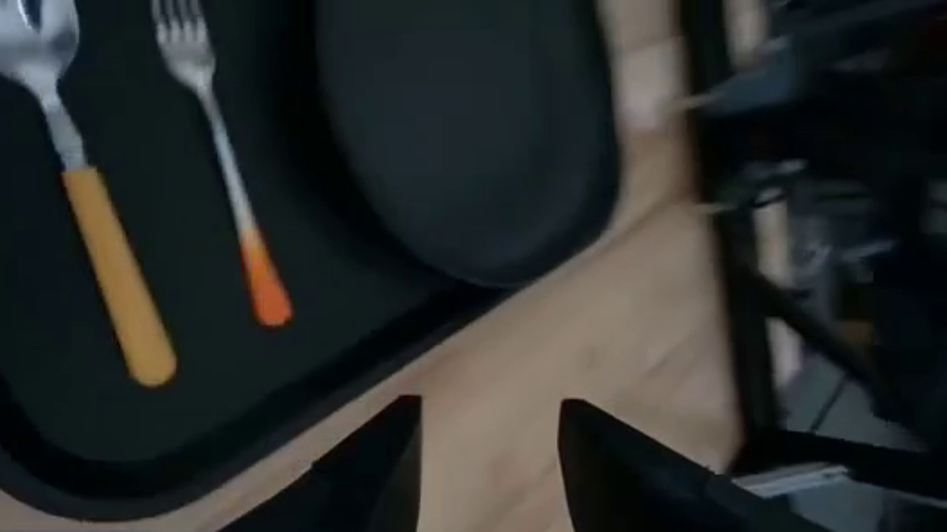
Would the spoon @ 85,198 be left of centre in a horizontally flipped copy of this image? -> No.
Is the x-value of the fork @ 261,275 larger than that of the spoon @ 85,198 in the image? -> Yes.
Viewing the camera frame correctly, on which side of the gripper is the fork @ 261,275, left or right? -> Left.
